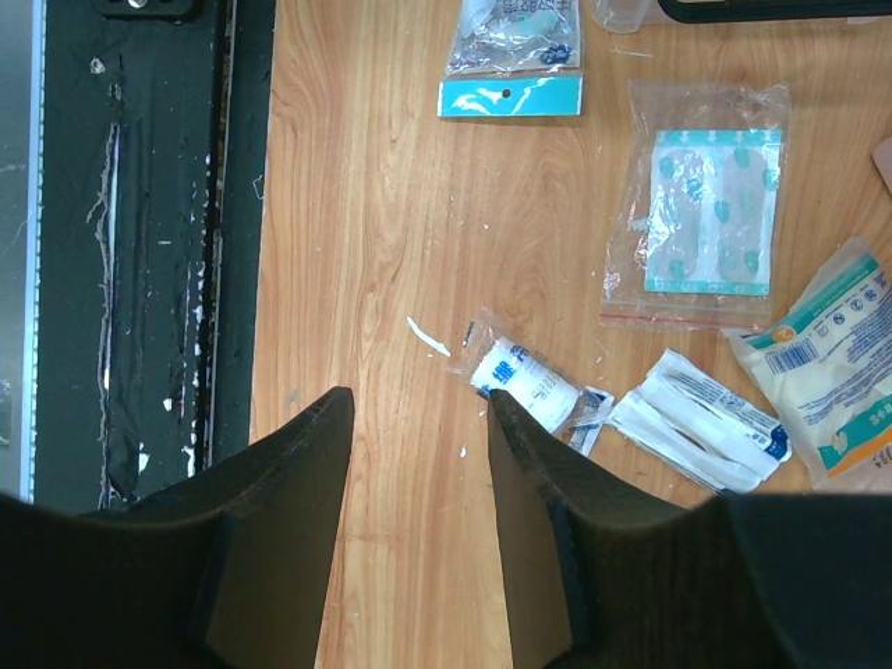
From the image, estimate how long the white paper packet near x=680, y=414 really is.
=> 8.3 centimetres
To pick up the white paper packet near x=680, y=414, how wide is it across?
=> 5.1 centimetres
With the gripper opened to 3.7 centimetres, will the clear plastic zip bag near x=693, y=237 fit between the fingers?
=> nope
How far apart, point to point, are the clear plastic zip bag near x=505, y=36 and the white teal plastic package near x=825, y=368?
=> 23.7 centimetres
